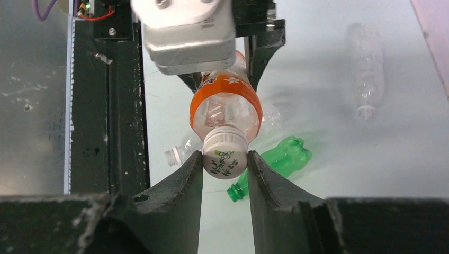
- How far left/right must the TCP travel to sit in line with the green bottle? Use a full sentence.
- The side offset from the fingertips to the green bottle works out to 10.6 cm to the right.
- What is the projected distance from the fingertips to the green bottle along the approach direction? Use a full sentence.
- Projected onto the approach axis, the distance from the fingertips to the green bottle comes to 12.5 cm.
- What is the current distance between the fingertips and the white cap at (225, 148)? Use a full sentence.
- Right now, the white cap at (225, 148) is 1.4 cm from the gripper tips.
